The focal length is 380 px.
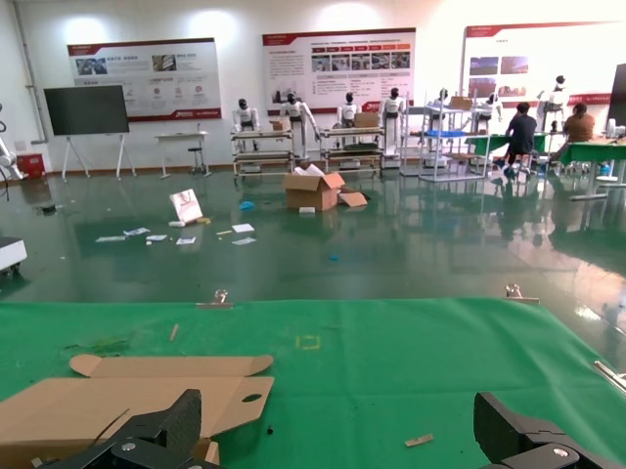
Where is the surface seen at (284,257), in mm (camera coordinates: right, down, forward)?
(-273, 181, 3387)

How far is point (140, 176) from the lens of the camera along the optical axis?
7.018 metres

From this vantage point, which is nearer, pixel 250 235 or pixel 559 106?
pixel 250 235

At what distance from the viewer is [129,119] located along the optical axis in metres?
6.780

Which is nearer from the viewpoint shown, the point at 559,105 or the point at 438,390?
the point at 438,390

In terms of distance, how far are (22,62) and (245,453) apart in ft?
26.425

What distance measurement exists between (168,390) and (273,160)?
20.684 feet

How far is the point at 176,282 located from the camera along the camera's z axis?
2.934m

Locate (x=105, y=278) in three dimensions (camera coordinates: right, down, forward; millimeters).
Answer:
(-1660, 333, 3010)

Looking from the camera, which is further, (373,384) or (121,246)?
(121,246)

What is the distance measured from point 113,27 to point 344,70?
12.981ft

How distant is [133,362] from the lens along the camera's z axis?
584 mm

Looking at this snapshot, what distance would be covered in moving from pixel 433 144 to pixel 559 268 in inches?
158.24

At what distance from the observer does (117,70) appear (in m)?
6.477

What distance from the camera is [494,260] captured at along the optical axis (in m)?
3.309

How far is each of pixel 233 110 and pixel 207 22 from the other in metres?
1.478

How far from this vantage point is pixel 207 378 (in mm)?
541

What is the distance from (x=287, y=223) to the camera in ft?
14.147

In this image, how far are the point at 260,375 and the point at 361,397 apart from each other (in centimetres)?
14.8

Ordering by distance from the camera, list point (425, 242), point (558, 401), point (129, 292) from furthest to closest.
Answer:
point (425, 242), point (129, 292), point (558, 401)

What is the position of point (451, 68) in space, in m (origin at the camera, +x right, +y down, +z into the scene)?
(2.321, -2.866, 6.485)

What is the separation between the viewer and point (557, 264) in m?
3.211

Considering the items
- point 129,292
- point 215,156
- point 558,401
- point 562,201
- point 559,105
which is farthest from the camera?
point 215,156
